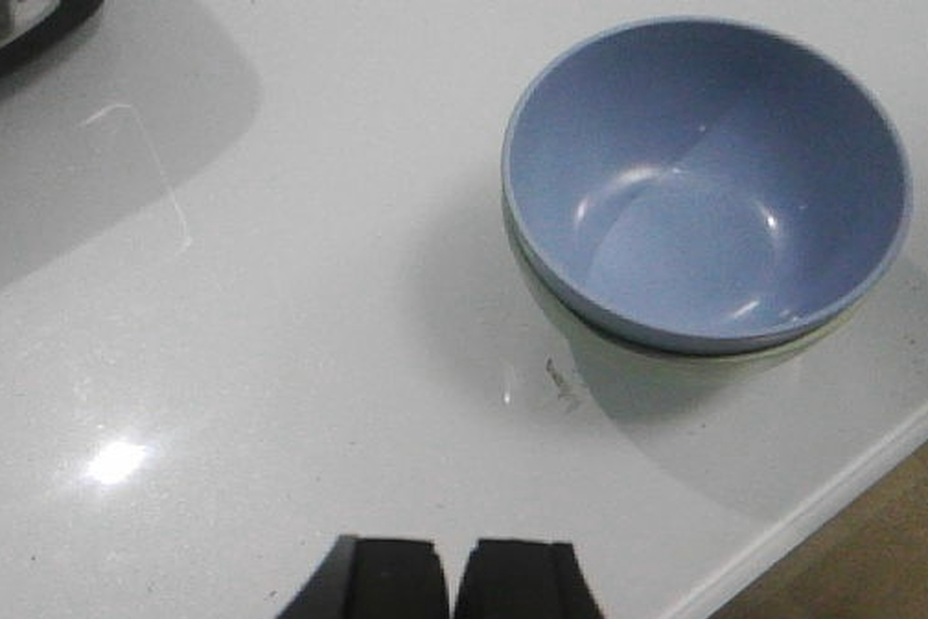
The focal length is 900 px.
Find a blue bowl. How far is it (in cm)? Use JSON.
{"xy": [706, 183], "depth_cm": 36.3}
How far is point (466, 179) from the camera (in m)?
0.396
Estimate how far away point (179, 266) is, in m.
0.384
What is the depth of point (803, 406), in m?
0.339
